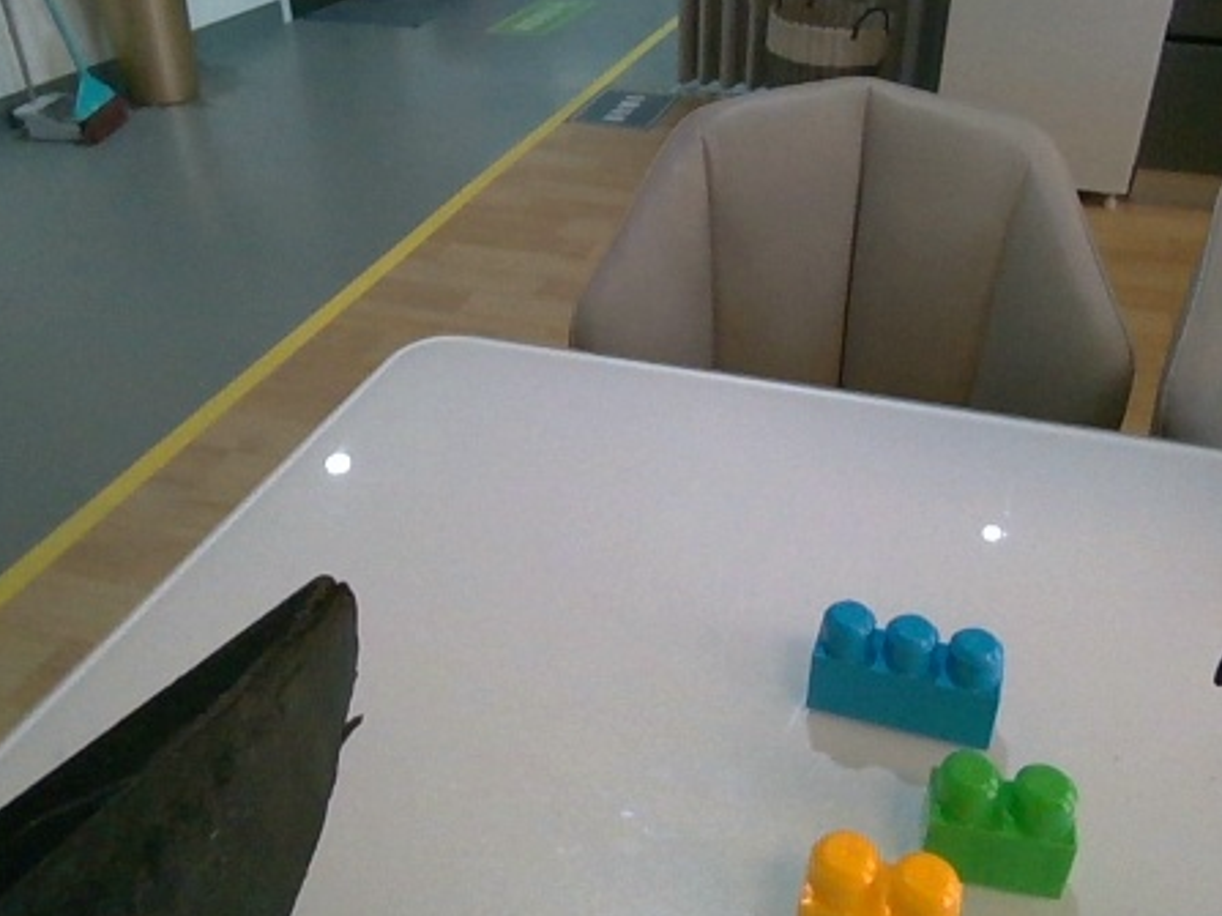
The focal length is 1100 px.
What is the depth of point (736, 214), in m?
0.92
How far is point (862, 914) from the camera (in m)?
0.43
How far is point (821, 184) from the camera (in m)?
0.91
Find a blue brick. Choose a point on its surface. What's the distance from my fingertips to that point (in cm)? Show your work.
Where the fingertips would meet: at (791, 624), depth ≈ 10.2 cm
Blue brick: at (898, 679), depth ≈ 54.5 cm
Forward = object depth - fingertip depth = 54.5 - 10.2 = 44.3 cm
Right of the fingertips ≈ 9.2 cm
Down from the fingertips ≈ 12.1 cm
Total distance = √(forward² + right² + down²) = √(44.3² + 9.2² + 12.1²) = 46.8 cm
